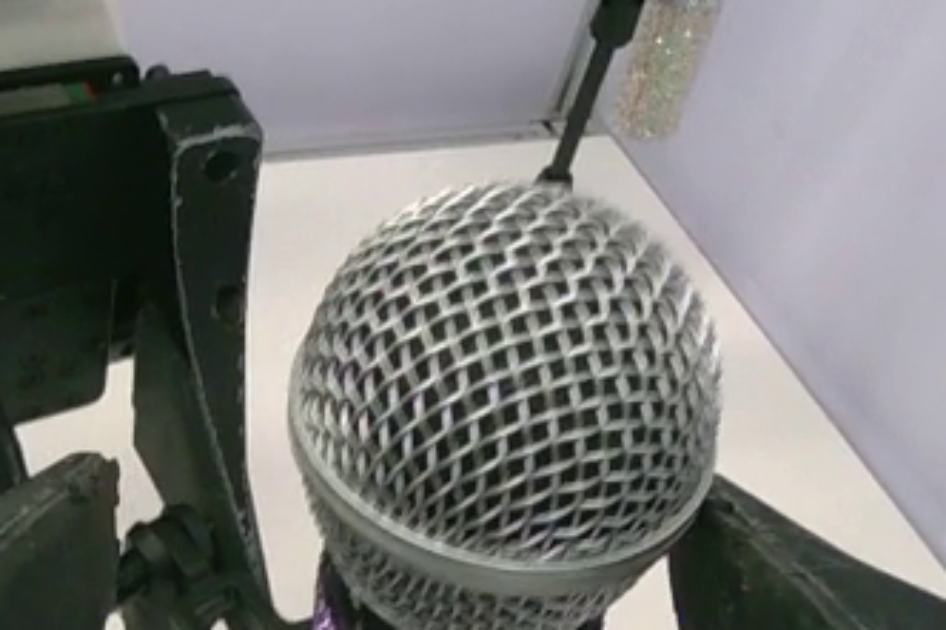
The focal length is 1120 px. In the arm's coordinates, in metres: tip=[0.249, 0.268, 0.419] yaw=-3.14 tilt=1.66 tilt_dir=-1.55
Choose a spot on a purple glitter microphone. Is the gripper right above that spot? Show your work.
Purple glitter microphone: at (508, 369)
Where the gripper would land: (388, 489)
Gap right in the image ≈ 0.006 m
Gap up in the image ≈ -0.013 m (measured in the arm's xy plane; from this camera angle, the point appears above the landing spot)
Image right, in the arm's axes = (cos(yaw), sin(yaw)) = (cos(-3.14), sin(-3.14)) = (-1.000, -0.002)
Image up, in the arm's axes = (-sin(yaw), cos(yaw)) = (0.002, -1.000)
Move = gap right * image right + gap up * image up = 0.006 * (-1.000, -0.002) + (-0.013) * (0.002, -1.000) = (-0.006, 0.013) m
New position = tip + move = (0.249, 0.268) + (-0.006, 0.013) = (0.243, 0.281) m
Distance to move = sqrt((-0.006)^2 + 0.013^2) = 0.014 m
Lined up (within 0.02 m)? 0.014 < 0.02, so yes
